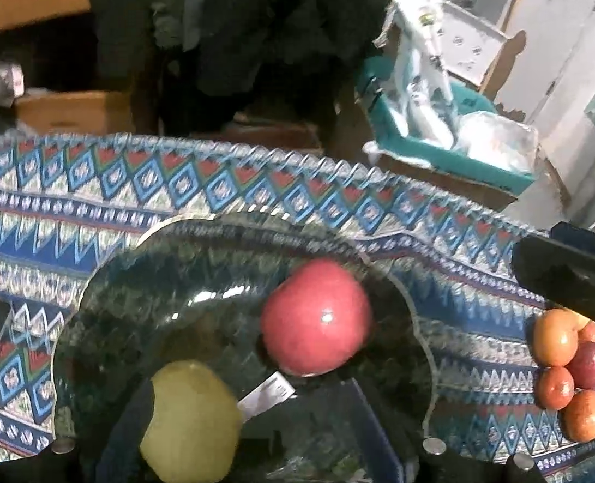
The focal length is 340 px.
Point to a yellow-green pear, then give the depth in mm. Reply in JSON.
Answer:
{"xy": [190, 425], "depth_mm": 145}

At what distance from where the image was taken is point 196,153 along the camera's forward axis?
1.021 feet

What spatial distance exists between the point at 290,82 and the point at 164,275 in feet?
1.639

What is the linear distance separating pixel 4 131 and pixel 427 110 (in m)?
0.878

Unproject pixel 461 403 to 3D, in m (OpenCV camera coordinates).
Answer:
(0.142, 0.126, 0.231)

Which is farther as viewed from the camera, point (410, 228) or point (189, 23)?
point (189, 23)

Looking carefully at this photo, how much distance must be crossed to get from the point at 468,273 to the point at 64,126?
0.854 m

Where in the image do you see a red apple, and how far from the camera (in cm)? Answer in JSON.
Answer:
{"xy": [318, 315], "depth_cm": 18.7}

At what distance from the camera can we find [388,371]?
0.216 meters

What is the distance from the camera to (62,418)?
142mm

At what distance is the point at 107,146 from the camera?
0.292 meters

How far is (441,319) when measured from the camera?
26.6 centimetres

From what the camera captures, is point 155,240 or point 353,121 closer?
point 155,240

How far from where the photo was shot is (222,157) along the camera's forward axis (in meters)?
0.317

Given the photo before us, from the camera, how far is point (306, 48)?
0.520 metres

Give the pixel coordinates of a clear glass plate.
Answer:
[424, 360]

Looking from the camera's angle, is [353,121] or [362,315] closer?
[362,315]

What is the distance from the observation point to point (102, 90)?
0.597 meters

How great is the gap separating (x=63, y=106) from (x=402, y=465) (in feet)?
2.787

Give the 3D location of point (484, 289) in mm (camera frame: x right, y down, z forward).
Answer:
(207, 44, 323)
